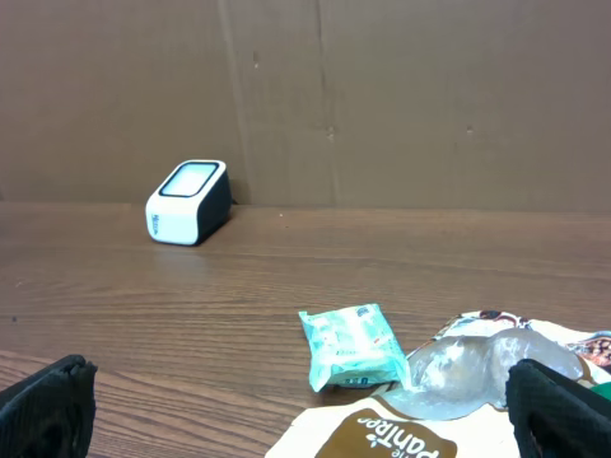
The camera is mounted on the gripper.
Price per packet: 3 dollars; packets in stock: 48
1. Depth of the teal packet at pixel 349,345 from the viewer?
321 millimeters
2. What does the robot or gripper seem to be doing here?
It seems to be picking up or sorting small items and packaging on a wooden surface.
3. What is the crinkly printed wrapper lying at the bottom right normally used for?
It is normally used to package a product, most likely food.
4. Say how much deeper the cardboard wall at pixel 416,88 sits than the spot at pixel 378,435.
316 millimeters
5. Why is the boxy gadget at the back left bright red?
It isn't red; it's white and black.
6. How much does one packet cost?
3 dollars
